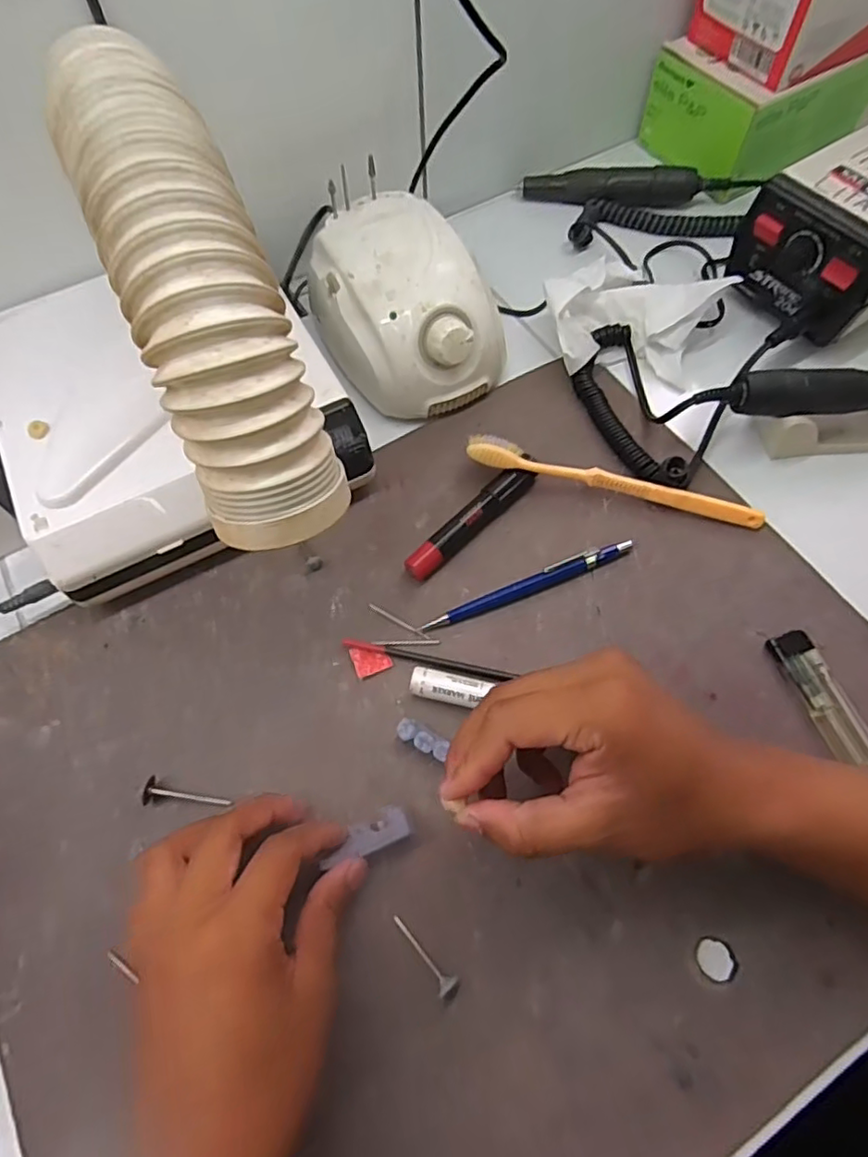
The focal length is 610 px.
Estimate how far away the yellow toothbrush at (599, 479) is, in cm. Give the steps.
Opposite edges: (466, 445), (762, 525)
Actual span across the line of sight ~ 19.4 cm
Span in pixels = sqrt((762 - 466)**2 + (525 - 445)**2) = 307 px
Depth = focal length * actual span / span in pixels = 610 * 19.4 / 307 = 38.5 cm
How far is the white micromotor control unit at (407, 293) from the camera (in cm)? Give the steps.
Opposite edges: (343, 206), (457, 410)
Actual span across the line of sight ~ 16.0 cm
Span in pixels = sqrt((457 - 343)**2 + (410 - 206)**2) = 234 px
Depth = focal length * actual span / span in pixels = 610 * 16.0 / 234 = 41.7 cm
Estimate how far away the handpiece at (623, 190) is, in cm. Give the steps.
Opposite edges: (522, 186), (702, 186)
Actual span across the line of sight ~ 15.3 cm
Span in pixels = 702 - 522 = 180 px
Depth = focal length * actual span / span in pixels = 610 * 15.3 / 180 = 51.9 cm
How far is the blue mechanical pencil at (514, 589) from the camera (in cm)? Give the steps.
Opposite edges: (421, 629), (633, 544)
Actual span across the line of sight ~ 13.5 cm
Span in pixels = sqrt((633 - 421)**2 + (629 - 544)**2) = 228 px
Depth = focal length * actual span / span in pixels = 610 * 13.5 / 228 = 36.1 cm
